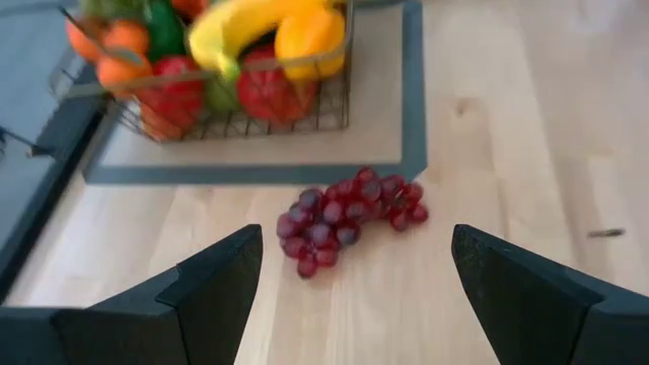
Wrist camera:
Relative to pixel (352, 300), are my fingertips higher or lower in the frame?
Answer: Higher
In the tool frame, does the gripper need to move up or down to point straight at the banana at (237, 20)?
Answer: up
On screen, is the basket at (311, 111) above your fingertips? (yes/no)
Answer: Yes
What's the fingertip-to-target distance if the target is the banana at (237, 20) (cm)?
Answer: 23.1
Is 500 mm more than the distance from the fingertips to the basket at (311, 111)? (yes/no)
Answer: Yes
